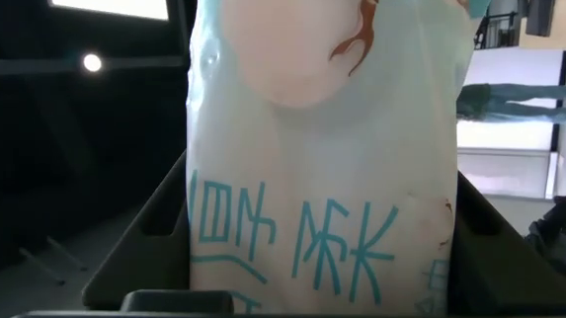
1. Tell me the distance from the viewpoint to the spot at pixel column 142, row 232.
The distance from the camera to the spot at pixel column 142, row 232 is 8 cm.
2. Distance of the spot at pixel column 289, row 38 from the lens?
The spot at pixel column 289, row 38 has a depth from the camera of 8 cm.
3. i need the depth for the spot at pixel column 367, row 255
In this image, the depth of the spot at pixel column 367, row 255 is roughly 8 cm.
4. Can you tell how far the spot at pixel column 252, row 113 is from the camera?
From the lens, the spot at pixel column 252, row 113 is about 8 cm away.
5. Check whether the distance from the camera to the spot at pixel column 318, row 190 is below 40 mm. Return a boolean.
false
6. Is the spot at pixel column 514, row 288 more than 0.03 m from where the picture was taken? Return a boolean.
true
